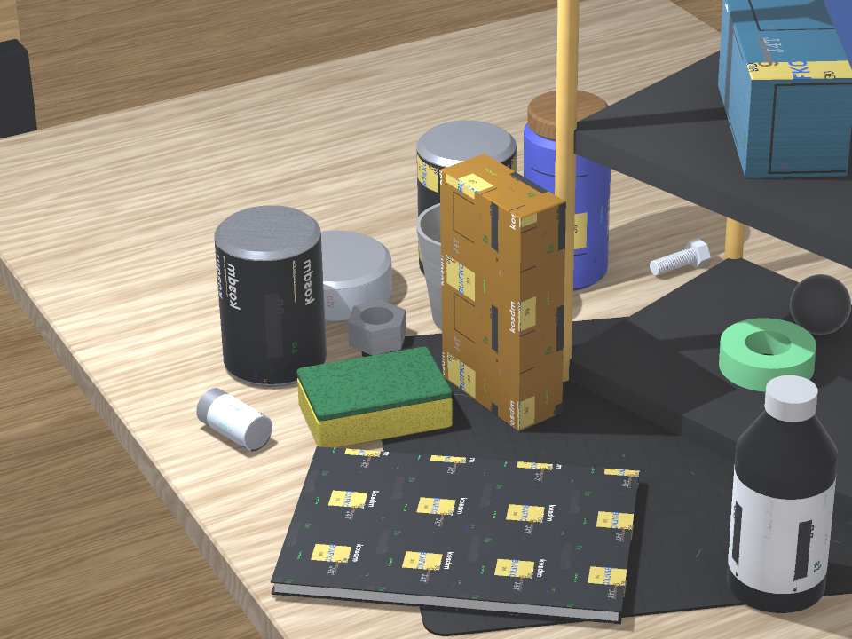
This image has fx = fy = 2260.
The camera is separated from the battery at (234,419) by 1.52 metres.
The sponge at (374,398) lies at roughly 1.52 metres from the camera.
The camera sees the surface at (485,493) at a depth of 1.46 metres.
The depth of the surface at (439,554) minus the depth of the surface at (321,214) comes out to -0.40 metres.
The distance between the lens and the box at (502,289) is 1.50 metres.
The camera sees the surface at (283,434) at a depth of 1.55 metres.
